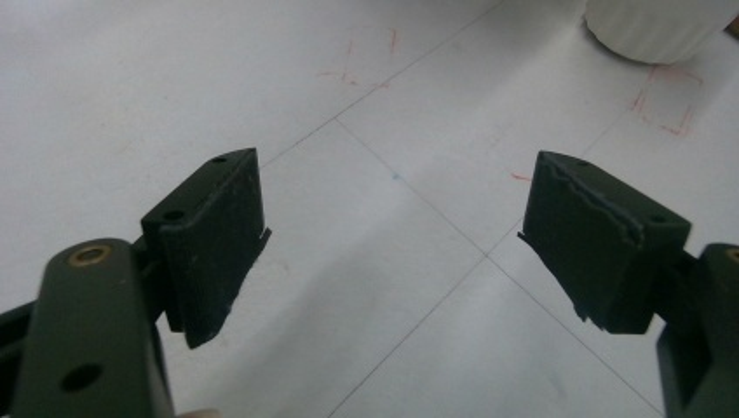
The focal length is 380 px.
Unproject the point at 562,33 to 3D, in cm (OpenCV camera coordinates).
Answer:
(10.7, -9.8, 20.9)

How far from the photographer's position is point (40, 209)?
0.153 meters

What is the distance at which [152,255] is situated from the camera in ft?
0.241

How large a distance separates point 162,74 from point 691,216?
0.827ft

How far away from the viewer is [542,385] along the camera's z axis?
0.422 feet

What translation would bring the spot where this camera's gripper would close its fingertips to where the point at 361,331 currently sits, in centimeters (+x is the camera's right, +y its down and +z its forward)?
(-0.8, 4.8, 2.8)

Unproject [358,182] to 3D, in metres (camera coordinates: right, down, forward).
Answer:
(-0.005, -0.012, 0.164)

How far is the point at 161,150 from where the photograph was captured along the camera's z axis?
0.551 ft

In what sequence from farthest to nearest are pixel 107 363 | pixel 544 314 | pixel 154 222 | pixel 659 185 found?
pixel 659 185 > pixel 544 314 > pixel 154 222 > pixel 107 363

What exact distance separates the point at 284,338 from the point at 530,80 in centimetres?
16.9

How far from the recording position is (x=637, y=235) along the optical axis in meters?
0.071

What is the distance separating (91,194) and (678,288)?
195 mm

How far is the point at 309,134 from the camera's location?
17.4cm

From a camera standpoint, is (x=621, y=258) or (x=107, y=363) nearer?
(x=107, y=363)

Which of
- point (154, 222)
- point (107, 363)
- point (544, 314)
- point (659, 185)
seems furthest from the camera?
point (659, 185)

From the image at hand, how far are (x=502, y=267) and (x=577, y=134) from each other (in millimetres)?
80

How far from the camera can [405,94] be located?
18.7 centimetres

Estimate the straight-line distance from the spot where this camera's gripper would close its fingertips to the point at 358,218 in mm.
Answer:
50

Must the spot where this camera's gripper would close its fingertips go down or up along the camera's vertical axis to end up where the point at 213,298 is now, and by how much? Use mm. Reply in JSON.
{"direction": "down", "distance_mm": 24}

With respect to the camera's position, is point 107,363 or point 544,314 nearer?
point 107,363

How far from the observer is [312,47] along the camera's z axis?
0.656ft

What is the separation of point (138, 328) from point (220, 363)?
8.4 cm

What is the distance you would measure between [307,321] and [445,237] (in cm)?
6.3

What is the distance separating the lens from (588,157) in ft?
0.566

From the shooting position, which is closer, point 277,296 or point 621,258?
point 621,258

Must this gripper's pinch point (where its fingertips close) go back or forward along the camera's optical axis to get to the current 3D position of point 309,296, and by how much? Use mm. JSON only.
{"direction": "forward", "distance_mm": 33}

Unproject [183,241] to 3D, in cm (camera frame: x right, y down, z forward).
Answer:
(-3.5, 0.6, 7.0)
